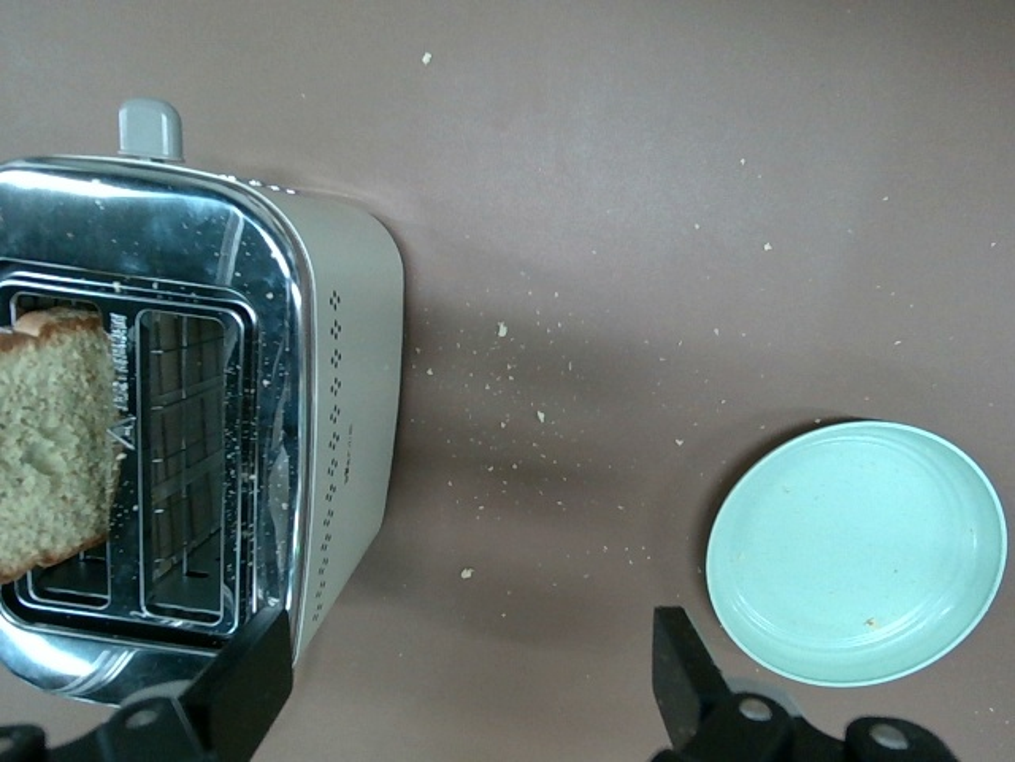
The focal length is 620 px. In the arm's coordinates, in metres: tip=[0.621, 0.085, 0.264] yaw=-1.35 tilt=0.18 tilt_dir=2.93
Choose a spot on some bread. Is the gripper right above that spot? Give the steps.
Bread: pixel (57, 451)
Where the gripper would land: (526, 381)
Offset right in the image ≈ -0.185 m
Offset up in the image ≈ 0.016 m, ignoring height (the point only appears below the landing spot because of the viewpoint)
Image right, in the arm's axes = (cos(yaw), sin(yaw)) = (cos(-1.35), sin(-1.35)) = (0.219, -0.976)
Image up, in the arm's axes = (-sin(yaw), cos(yaw)) = (0.976, 0.219)
Move = offset right · image right + offset up · image up = -0.185 · (0.219, -0.976) + 0.016 · (0.976, 0.219) = (-0.025, 0.184) m
Target = tip + move = (0.621, 0.085) + (-0.025, 0.184) = (0.596, 0.269) m
Distance to move = √((-0.025)² + 0.184²) = 0.186 m
Lined up (within 0.02 m)? 0.186 ≥ 0.02, so no
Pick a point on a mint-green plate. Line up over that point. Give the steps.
Mint-green plate: pixel (858, 546)
Where the gripper would land: (526, 381)
Offset right in the image ≈ 0.237 m
Offset up in the image ≈ -0.121 m
Image right, in the arm's axes = (cos(yaw), sin(yaw)) = (cos(-1.35), sin(-1.35)) = (0.219, -0.976)
Image up, in the arm's axes = (-sin(yaw), cos(yaw)) = (0.976, 0.219)
Move = offset right · image right + offset up · image up = 0.237 · (0.219, -0.976) + (-0.121) · (0.976, 0.219) = (-0.066, -0.258) m
Target = tip + move = (0.621, 0.085) + (-0.066, -0.258) = (0.555, -0.173) m
Distance to move = √((-0.066)² + (-0.258)²) = 0.266 m
Lined up before moving (within 0.02 m)? 0.266 ≥ 0.02, so no
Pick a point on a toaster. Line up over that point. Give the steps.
Toaster: pixel (245, 297)
Where the gripper would land: (526, 381)
Offset right in the image ≈ -0.098 m
Offset up in the image ≈ 0.077 m
Image right, in the arm's axes = (cos(yaw), sin(yaw)) = (cos(-1.35), sin(-1.35)) = (0.219, -0.976)
Image up, in the arm's axes = (-sin(yaw), cos(yaw)) = (0.976, 0.219)
Move = offset right · image right + offset up · image up = -0.098 · (0.219, -0.976) + 0.077 · (0.976, 0.219) = (0.054, 0.113) m
Target = tip + move = (0.621, 0.085) + (0.054, 0.113) = (0.675, 0.198) m
Distance to move = √(0.054² + 0.113²) = 0.125 m
Lined up before moving (within 0.02 m)? 0.125 ≥ 0.02, so no
